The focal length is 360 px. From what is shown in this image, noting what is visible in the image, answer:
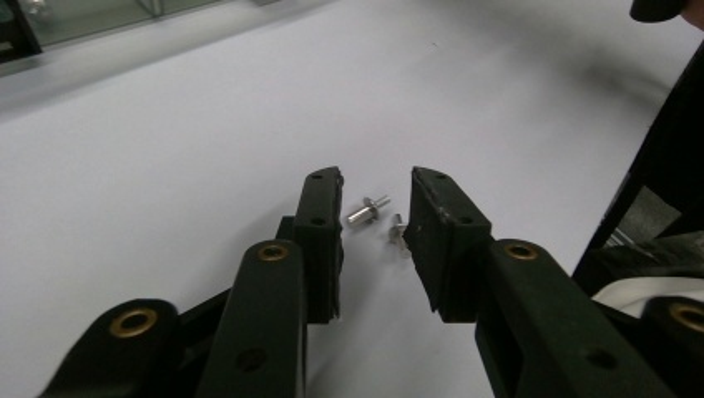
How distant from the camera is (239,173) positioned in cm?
12.7

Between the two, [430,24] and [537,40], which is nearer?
[430,24]

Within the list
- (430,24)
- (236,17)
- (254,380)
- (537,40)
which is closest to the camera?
(254,380)

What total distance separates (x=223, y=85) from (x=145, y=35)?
40 millimetres

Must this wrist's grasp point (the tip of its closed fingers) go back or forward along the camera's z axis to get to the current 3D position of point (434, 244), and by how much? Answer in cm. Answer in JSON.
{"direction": "back", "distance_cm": 2.9}

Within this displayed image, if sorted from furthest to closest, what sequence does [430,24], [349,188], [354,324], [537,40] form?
[537,40], [430,24], [349,188], [354,324]

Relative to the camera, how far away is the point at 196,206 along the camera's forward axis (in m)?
0.116

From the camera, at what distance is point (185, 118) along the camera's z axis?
132mm

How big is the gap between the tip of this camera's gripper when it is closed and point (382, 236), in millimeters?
21

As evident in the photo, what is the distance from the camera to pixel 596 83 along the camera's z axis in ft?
0.755

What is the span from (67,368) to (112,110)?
10.6 centimetres

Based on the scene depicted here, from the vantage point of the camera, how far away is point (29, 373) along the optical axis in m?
0.084

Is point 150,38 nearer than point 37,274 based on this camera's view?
No

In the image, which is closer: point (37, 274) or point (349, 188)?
point (37, 274)

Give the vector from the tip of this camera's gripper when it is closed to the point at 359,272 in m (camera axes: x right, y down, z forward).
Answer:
(-0.007, 0.022, 0.008)

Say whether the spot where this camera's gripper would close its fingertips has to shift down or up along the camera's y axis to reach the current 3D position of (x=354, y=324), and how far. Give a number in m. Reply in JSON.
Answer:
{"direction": "down", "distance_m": 0.036}

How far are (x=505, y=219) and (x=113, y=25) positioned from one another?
0.576 ft

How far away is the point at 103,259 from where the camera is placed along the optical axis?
0.101m

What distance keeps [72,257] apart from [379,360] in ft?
0.300

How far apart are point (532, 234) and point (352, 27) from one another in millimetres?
135

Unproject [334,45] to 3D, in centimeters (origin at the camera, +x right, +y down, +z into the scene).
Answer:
(-0.9, -7.6, 17.8)

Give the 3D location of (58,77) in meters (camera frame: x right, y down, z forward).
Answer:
(-0.104, -0.043, 0.127)

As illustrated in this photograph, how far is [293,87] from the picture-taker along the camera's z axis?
0.510 feet

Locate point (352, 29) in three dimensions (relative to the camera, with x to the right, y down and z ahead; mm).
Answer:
(0, -90, 189)

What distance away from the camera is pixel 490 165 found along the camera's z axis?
0.163 m

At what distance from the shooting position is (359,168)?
142mm

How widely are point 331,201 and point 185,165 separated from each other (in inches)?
2.53
